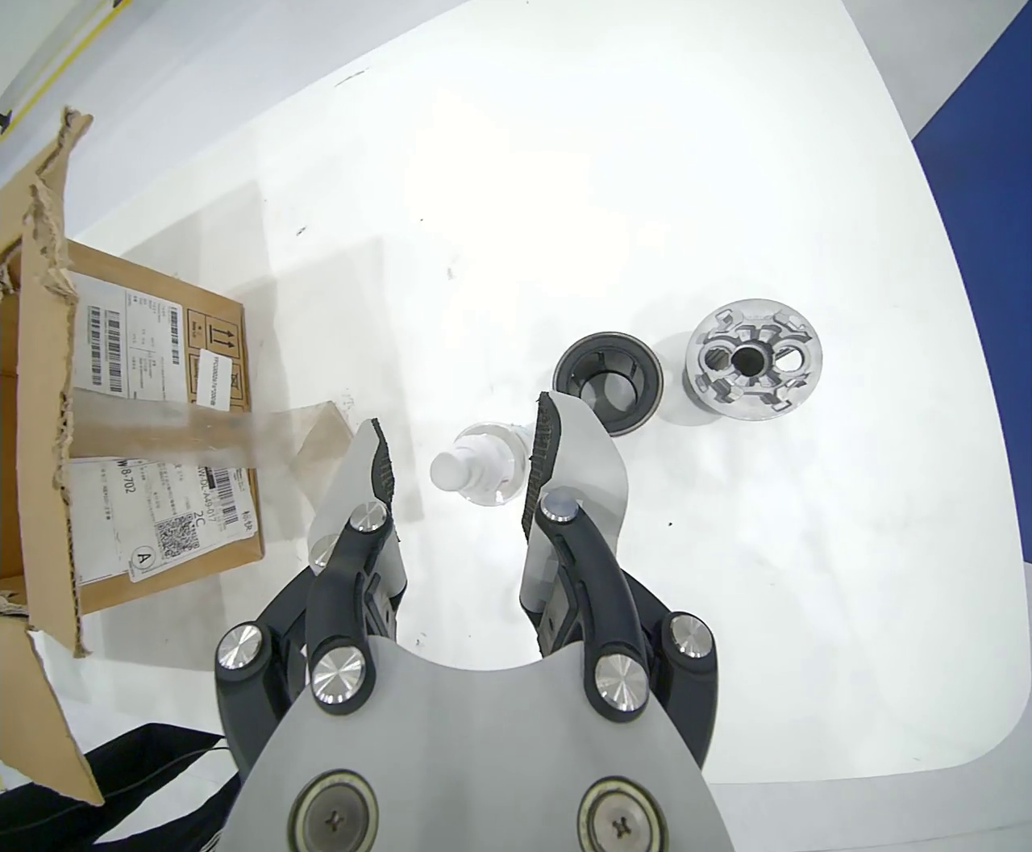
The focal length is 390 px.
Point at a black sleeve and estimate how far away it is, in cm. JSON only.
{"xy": [608, 381], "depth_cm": 24.4}
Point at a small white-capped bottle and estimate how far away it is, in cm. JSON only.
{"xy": [480, 471], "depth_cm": 15.2}
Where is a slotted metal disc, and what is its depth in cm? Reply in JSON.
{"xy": [755, 361], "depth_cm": 18.2}
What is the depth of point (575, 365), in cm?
19.1
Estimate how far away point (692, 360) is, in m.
0.186
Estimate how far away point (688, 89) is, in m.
0.246
